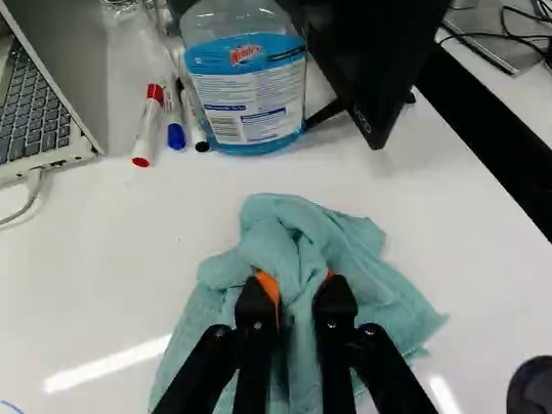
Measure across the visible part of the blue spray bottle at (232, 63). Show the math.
Real size ≈ 9.7 cm
Edges: (182, 63), (305, 63)
Size in pixels = 305 - 182 = 123 px
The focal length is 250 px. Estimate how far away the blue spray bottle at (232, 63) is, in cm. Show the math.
Distance = focal length * real size / size in pixels = 250 * 9.7 / 123 = 19.7 cm
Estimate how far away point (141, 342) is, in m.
0.198
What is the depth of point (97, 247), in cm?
23.1
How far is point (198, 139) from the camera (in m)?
0.269
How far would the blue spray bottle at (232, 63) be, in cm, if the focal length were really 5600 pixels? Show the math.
Distance = focal length * real size / size in pixels = 5600 * 9.7 / 123 = 441.6 cm
